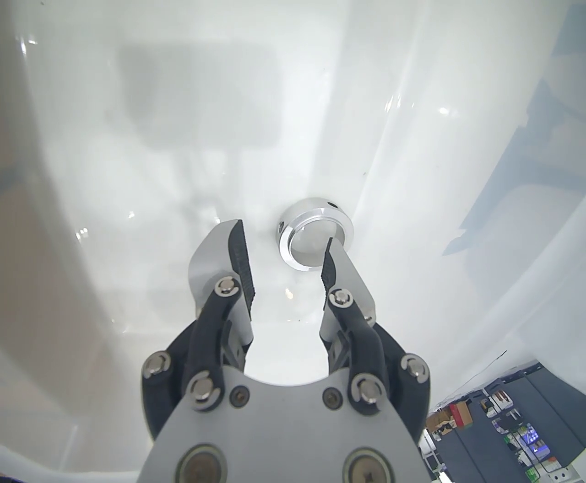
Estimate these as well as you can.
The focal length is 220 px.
Question: Between the point at (346, 99) and the shiny silver metal collar at (316, 233), which is further from where the shot was taken? Tell me briefly.
Answer: Looks like the shiny silver metal collar at (316, 233).

Question: Tell me which of the point at (399, 257) and the point at (70, 221) sits nearer to the lens. Tell me briefly.
Answer: Closer: the point at (70, 221)

Question: Depth reading at the point at (191, 65)? Tell me briefly.
Answer: Estimated at 0.090 meters.

Question: What's the distance from my viewpoint to the point at (331, 194)? Answer in a sentence.
Answer: The camera is 0.138 meters from the point at (331, 194).

Question: What is the distance between the shiny silver metal collar at (316, 233) and the point at (346, 99), measured point to point? Tell me briefly.
Answer: Close to 0.076 meters.

